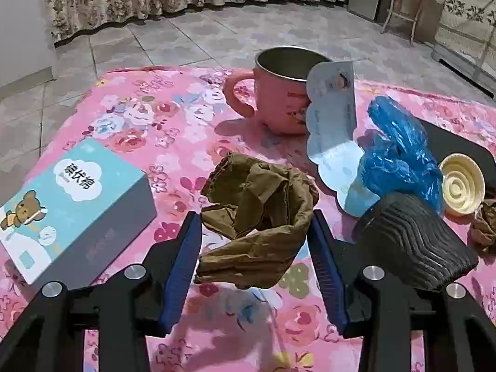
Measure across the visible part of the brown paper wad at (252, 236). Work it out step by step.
True span ≈ 5.4 cm
Edge pixels: (245, 289), (264, 161)
Span in pixels = √((264 - 245)² + (289 - 161)²) = 129 px
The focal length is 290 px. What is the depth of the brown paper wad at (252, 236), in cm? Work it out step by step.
Distance from the camera = focal length · true span / span in pixels = 290 · 5.4 / 129 = 12.1 cm
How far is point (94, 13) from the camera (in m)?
1.682
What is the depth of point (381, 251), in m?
0.157
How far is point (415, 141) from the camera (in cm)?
22.5
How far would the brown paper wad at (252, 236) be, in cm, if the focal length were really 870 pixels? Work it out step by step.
Distance from the camera = focal length · true span / span in pixels = 870 · 5.4 / 129 = 36.4 cm
